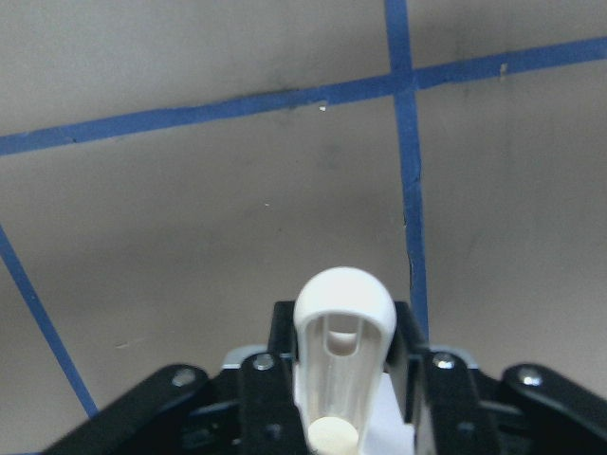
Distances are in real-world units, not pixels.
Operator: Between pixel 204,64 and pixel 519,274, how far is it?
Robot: It's about 7.9 in.
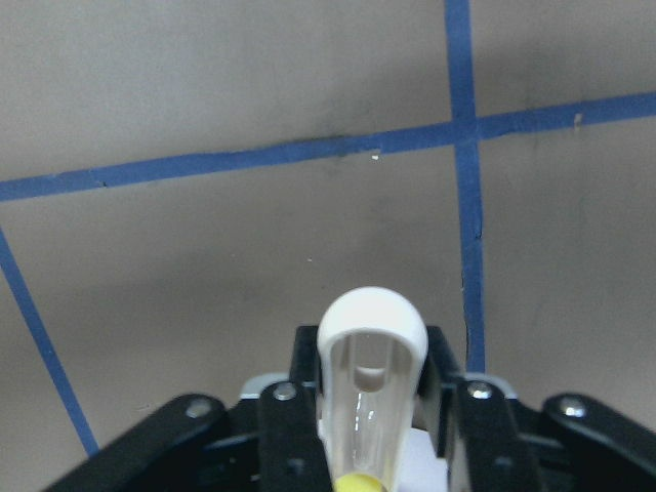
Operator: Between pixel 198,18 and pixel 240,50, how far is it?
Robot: It's about 0.8 in.
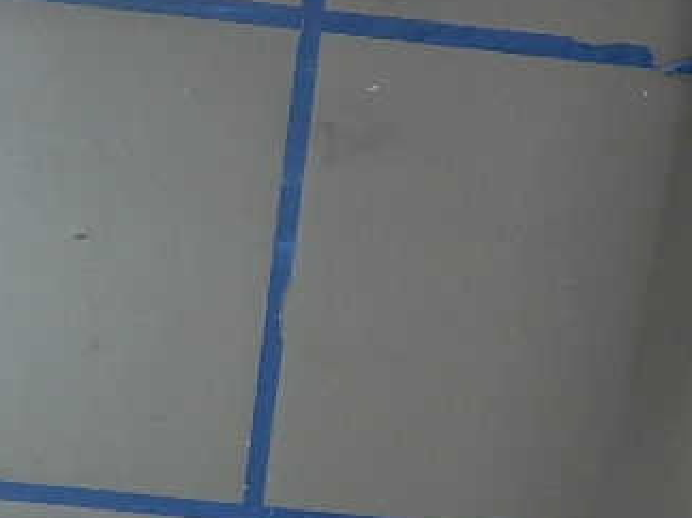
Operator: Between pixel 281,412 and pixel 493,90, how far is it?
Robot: It's about 7.2 in.
